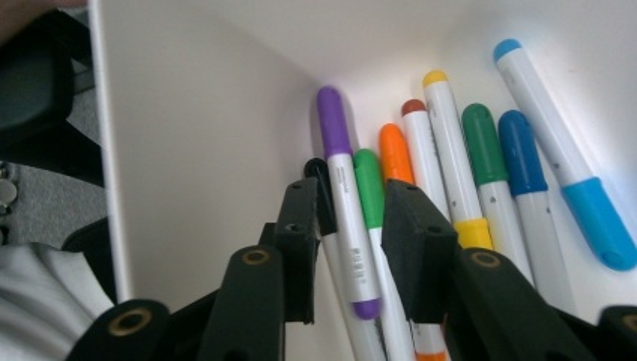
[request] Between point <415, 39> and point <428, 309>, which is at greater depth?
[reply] point <415, 39>
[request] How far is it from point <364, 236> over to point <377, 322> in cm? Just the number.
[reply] 4.7
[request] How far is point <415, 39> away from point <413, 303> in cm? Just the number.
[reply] 15.2
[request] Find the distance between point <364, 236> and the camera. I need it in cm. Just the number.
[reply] 18.0
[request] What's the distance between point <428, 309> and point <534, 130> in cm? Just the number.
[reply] 14.8
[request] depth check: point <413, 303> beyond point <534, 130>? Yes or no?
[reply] no
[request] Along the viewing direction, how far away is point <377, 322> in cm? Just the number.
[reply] 17.7
